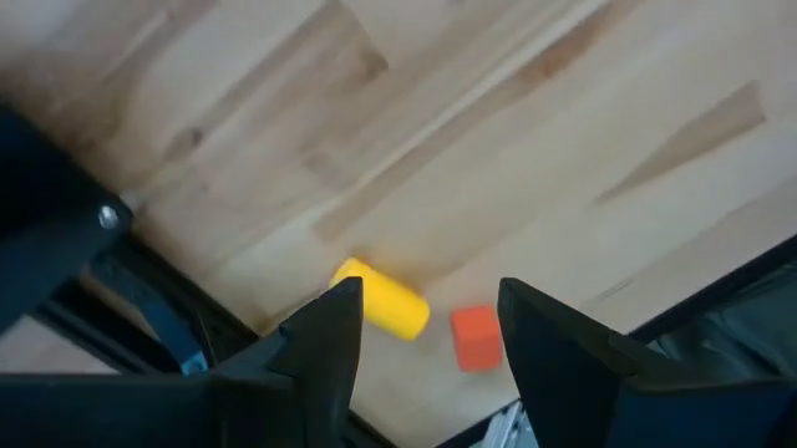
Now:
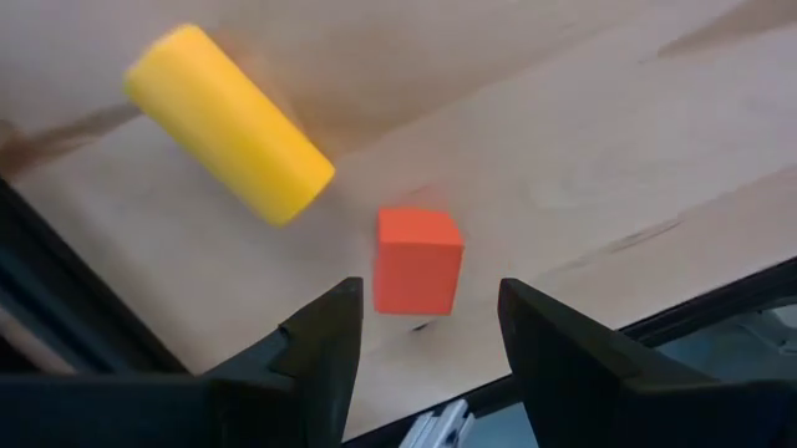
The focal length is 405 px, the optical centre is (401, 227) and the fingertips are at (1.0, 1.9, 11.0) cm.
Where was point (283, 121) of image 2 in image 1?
[402, 292]
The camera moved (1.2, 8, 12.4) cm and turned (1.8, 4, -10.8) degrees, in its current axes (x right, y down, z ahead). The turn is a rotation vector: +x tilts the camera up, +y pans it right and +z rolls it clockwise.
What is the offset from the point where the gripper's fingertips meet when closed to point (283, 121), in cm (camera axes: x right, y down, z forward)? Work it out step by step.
Match in image 1: (402, 292)
Lens distortion: small
Corrected for the turn = (402, 292) rotated by (-1.8, -4, 10.8) degrees = (360, 302)
Parallax in y = 302 − 121 = 181 px
Pixels from centre = 302 − 227 = 75 px
Depth = (focal length × move down − pixels from centre × move ahead) ÷ parallax = (405 × 8 − 75 × 12.4) ÷ 181 = (3240 − 930) ÷ 181 = 2310 ÷ 181 = 12.8 cm
Right of the camera = (x − centre x) × depth ÷ focal length = (283 − 401) × 12.8 ÷ 405 = -3.7 cm
Down from the camera = (y − centre y) × depth ÷ focal length = (121 − 227) × 12.8 ÷ 405 = -3.4 cm
From the fingertips = (right, down, depth) − fingertips = (-3.7, -3.4, 12.8) − (1.0, 1.9, 11.0) = (-4.7, -5.3, 1.8) cm
Would the fingertips close on that exact spot? no
